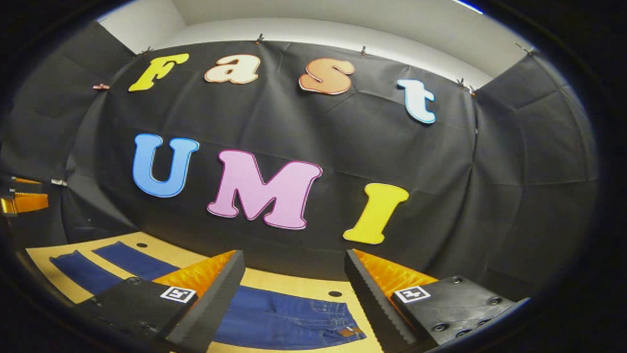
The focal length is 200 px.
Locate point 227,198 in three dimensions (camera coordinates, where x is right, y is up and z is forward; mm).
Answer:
(-329, -92, 687)

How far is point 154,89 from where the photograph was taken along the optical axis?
1.638 feet

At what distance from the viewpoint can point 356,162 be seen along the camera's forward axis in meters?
0.69

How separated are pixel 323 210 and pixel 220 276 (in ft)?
2.04

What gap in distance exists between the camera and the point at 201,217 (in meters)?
0.70

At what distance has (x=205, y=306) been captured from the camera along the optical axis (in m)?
0.06

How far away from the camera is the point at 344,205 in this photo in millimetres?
703

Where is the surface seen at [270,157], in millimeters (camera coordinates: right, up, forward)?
(-154, 79, 680)

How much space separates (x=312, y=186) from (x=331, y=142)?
0.620ft

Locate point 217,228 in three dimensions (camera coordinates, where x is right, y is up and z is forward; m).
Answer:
(-0.397, -0.245, 0.703)

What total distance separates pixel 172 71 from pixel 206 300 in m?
0.96

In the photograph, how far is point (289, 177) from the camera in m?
0.68

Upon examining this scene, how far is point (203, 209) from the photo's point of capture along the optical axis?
694mm

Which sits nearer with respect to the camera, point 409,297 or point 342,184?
point 409,297

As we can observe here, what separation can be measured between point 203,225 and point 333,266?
0.59m

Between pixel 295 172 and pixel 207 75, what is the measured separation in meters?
0.66

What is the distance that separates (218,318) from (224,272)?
4.0 centimetres

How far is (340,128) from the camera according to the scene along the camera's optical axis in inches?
26.82

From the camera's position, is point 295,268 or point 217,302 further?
point 295,268

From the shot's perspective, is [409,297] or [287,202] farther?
[287,202]

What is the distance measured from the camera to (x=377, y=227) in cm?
71.2
